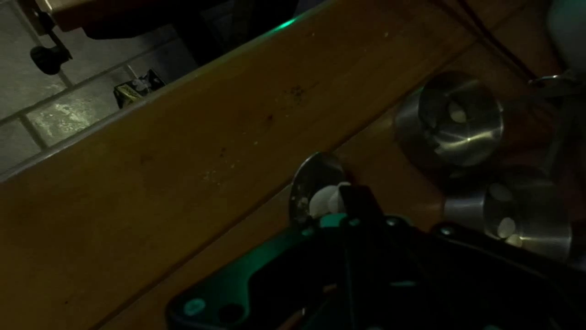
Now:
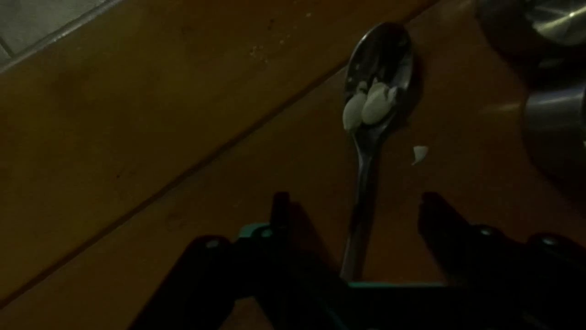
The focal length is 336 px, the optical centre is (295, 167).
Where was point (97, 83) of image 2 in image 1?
[54, 211]
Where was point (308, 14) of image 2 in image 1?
[255, 142]
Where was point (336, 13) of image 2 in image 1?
[279, 141]
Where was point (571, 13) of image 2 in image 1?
[468, 138]
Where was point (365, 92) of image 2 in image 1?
[307, 206]
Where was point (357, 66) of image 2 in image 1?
[298, 186]
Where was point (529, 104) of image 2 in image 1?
[446, 206]
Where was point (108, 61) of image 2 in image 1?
[67, 191]
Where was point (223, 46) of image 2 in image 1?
[179, 172]
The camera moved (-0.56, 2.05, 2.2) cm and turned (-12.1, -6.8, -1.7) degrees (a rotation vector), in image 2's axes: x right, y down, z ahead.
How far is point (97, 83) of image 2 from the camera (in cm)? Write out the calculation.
In image 1: (54, 211)
Lens distortion: small
With the camera's turn undone = (54, 211) rotated by (12.1, 6.8, 1.7) degrees = (110, 133)
Parallax in y = 133 − 83 = 50 px
Pixels from centre = 133 − 167 = -34 px
Depth = (focal length × move down − pixels from centre × move ahead) ÷ parallax = (336 × 2.05 − (-34) × 2.2) ÷ 50 = (688.8 − (-74.8)) ÷ 50 = 763.6 ÷ 50 = 15.3 cm
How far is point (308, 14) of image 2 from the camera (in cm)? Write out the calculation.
In image 1: (255, 142)
Lens distortion: small
With the camera's turn undone = (255, 142) rotated by (12.1, 6.8, 1.7) degrees = (296, 68)
Parallax in y = 68 − 14 = 54 px
Pixels from centre = 68 − 167 = -99 px
Depth = (focal length × move down − pixels from centre × move ahead) ÷ parallax = (336 × 2.05 − (-99) × 2.2) ÷ 54 = (688.8 − (-217.8)) ÷ 54 = 906.6 ÷ 54 = 16.8 cm
